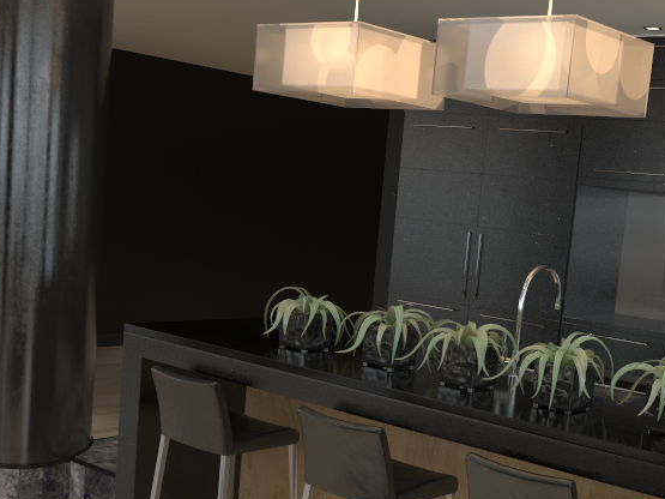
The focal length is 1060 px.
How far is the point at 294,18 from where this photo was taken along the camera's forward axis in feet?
23.1

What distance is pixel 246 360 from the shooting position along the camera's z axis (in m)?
3.88

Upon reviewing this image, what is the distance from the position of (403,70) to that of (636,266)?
3.37 meters

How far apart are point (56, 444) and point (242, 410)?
115cm

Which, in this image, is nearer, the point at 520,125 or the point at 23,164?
the point at 23,164

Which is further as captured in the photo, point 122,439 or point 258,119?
point 258,119

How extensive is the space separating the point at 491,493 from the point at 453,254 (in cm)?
413

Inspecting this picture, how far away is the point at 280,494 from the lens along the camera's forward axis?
180 inches

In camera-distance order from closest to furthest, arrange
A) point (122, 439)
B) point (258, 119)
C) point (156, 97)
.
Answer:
point (122, 439), point (156, 97), point (258, 119)

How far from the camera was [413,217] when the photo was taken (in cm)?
732

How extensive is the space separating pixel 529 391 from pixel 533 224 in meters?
3.23

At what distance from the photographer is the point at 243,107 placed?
1113 cm

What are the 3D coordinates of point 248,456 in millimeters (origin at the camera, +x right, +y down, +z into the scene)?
(-375, 926, 4719)

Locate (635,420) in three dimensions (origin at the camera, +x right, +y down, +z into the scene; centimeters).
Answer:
(94, 53, 320)

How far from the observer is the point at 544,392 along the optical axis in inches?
129

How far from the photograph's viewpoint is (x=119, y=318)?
10.3 m

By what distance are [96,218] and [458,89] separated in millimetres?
2494

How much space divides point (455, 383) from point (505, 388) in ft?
0.62

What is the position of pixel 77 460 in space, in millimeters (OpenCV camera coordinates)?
(-1276, 1057, 5355)

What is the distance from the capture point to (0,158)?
5127 millimetres

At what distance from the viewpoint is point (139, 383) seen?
4308 millimetres

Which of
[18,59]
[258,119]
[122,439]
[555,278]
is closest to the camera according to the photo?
[555,278]

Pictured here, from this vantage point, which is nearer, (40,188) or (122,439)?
(122,439)
